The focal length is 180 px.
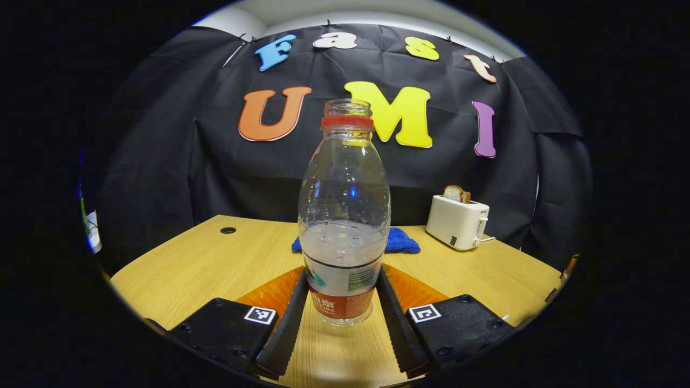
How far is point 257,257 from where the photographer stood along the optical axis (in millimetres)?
330

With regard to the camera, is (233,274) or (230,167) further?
(230,167)

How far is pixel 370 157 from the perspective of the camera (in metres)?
0.092

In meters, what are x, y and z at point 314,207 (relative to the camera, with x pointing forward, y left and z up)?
(0.091, 0.016, -0.006)

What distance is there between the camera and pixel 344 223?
87mm

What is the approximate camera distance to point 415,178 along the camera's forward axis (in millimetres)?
589

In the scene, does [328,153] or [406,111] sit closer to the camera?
[328,153]

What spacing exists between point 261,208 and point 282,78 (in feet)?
2.018

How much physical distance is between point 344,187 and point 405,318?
0.278 feet

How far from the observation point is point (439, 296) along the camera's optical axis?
0.078 metres

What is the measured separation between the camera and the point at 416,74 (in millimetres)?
521

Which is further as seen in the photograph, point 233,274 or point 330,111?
point 233,274

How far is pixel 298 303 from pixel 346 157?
10.6 cm

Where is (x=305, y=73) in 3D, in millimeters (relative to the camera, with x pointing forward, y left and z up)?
(517, 154, 582)

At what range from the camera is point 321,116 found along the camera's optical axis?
54.1 cm

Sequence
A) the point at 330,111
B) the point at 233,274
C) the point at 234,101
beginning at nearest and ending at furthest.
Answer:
the point at 330,111, the point at 233,274, the point at 234,101

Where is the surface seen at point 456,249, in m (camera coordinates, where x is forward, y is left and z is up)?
(0.388, -0.319, -0.164)

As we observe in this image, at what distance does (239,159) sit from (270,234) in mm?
346

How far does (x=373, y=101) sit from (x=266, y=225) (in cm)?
63.2

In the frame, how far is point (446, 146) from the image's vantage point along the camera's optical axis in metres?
0.573

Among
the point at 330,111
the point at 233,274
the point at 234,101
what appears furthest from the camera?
the point at 234,101

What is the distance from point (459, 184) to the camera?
604 mm

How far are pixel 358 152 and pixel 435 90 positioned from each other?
0.778 metres
